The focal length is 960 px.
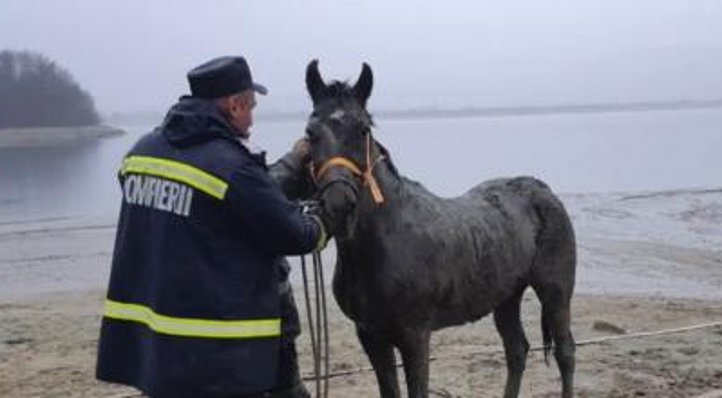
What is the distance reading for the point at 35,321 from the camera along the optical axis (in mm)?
7097

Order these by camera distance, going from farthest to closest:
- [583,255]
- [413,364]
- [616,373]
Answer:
[583,255] → [616,373] → [413,364]

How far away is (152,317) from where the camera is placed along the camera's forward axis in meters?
2.92

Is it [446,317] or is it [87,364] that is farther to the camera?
[87,364]

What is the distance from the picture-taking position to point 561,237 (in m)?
4.81

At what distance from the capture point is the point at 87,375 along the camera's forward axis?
6.11 metres

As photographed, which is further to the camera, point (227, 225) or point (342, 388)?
point (342, 388)

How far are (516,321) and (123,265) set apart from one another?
245cm

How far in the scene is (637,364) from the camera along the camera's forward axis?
20.5 ft

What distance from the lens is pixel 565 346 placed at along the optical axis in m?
4.87

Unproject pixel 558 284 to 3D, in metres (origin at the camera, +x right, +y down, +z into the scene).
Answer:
(1.00, 0.44, 4.82)

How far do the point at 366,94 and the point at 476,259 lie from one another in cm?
102

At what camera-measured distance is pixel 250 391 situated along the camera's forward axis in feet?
9.54

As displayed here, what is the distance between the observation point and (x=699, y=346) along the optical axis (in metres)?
6.65

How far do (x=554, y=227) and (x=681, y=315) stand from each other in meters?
3.29

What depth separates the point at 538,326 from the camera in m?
7.29

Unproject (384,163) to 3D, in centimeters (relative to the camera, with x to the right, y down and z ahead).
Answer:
(10, -14, 388)

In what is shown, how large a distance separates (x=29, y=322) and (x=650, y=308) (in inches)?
189

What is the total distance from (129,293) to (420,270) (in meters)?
1.32

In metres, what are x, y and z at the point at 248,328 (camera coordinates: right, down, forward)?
(-0.34, 0.39, 2.92)

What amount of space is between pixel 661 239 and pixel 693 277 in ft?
1.89

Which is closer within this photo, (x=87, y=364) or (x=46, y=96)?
(x=46, y=96)

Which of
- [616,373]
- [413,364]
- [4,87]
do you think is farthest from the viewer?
[616,373]
